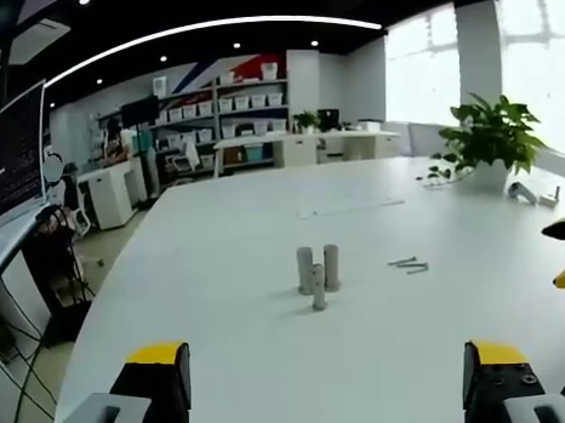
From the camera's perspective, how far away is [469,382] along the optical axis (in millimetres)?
61

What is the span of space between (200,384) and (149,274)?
0.899 feet

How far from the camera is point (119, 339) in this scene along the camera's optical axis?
271 millimetres

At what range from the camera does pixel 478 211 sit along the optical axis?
54.2 cm

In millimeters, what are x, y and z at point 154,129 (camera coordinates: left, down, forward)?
(2726, -1750, 4743)

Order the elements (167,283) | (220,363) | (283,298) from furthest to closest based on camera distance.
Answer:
(167,283) → (283,298) → (220,363)

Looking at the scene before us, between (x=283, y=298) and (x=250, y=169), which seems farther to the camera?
(x=250, y=169)

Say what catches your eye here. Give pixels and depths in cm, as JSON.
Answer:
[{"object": "metal pins", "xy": [319, 272], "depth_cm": 29.3}]

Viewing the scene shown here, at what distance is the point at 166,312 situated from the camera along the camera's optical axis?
32.6cm

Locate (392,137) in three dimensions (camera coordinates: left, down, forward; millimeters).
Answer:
(-1487, -1061, 3243)

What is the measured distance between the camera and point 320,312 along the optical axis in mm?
303

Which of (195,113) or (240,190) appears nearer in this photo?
(240,190)

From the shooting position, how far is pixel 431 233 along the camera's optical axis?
461mm

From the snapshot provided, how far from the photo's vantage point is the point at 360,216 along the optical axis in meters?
0.58

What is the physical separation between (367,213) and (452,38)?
3495 millimetres

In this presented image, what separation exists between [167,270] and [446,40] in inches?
155.10

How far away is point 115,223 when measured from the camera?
2854 millimetres

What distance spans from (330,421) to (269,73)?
559.8cm
